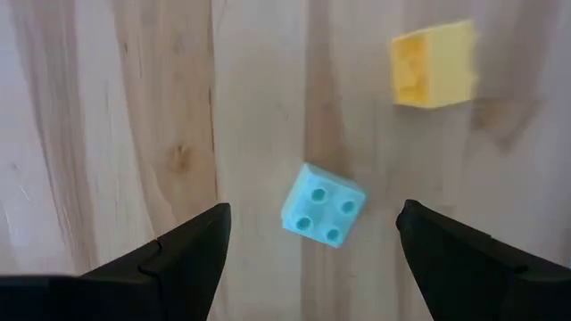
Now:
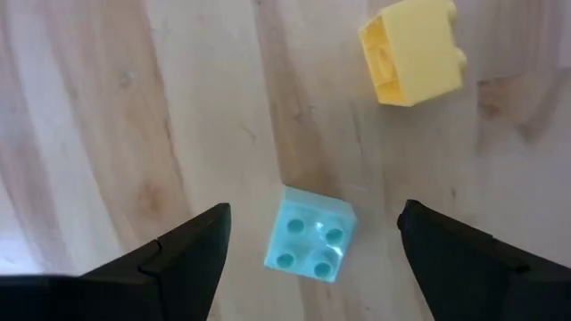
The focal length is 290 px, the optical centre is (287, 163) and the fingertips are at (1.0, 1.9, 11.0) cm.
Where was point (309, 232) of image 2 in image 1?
[328, 202]
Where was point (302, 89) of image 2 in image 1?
[337, 80]
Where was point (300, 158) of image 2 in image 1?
[322, 139]
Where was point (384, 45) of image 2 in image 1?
[417, 57]
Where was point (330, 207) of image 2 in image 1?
[345, 183]
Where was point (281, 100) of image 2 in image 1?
[317, 87]
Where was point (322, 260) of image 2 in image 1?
[334, 227]
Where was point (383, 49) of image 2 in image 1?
[413, 60]
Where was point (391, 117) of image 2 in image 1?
[402, 115]
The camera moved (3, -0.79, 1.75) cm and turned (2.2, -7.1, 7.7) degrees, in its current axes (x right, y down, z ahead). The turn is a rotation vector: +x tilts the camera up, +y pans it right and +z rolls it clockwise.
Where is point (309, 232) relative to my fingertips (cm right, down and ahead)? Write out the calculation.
Same point in image 1: (328, 202)
Lens distortion: small
Without the rotation = (328, 202) rotated by (-2.2, 7.1, -7.7) degrees = (372, 206)
Shift in x = 372 − 309 = 63 px
Pixels from centre = 372 − 287 = 85 px
Depth = (focal length × move right − pixels from centre × move ahead) ÷ shift = (290 × 3 − 85 × 1.75) ÷ 63 = (870 − 148.75) ÷ 63 = 721.25 ÷ 63 = 11.4 cm
Right of the camera = (x − centre x) × depth ÷ focal length = (309 − 287) × 11.4 ÷ 290 = 0.9 cm
Down from the camera = (y − centre y) × depth ÷ focal length = (232 − 163) × 11.4 ÷ 290 = 2.7 cm
Offset = (right, down, depth) − fingertips = (0.9, 2.7, 11.4) − (1.0, 1.9, 11.0) = (-0.1, 0.8, 0.4) cm
If I closed now, would that point be between the fingertips? yes
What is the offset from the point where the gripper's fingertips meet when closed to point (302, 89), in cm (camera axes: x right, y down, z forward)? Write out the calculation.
Same point in image 1: (337, 80)
Lens distortion: small
Without the rotation = (337, 80) rotated by (-2.2, 7.1, -7.7) degrees = (363, 81)
Shift in x = 363 − 302 = 61 px
Pixels from centre = 363 − 287 = 76 px
Depth = (focal length × move right − pixels from centre × move ahead) ÷ shift = (290 × 3 − 76 × 1.75) ÷ 61 = (870 − 133) ÷ 61 = 737 ÷ 61 = 12.1 cm
Right of the camera = (x − centre x) × depth ÷ focal length = (302 − 287) × 12.1 ÷ 290 = 0.6 cm
Down from the camera = (y − centre y) × depth ÷ focal length = (89 − 163) × 12.1 ÷ 290 = -3.1 cm
Offset = (right, down, depth) − fingertips = (0.6, -3.1, 12.1) − (1.0, 1.9, 11.0) = (-0.4, -5.0, 1.1) cm
If I closed now, would that point be between the fingertips? no
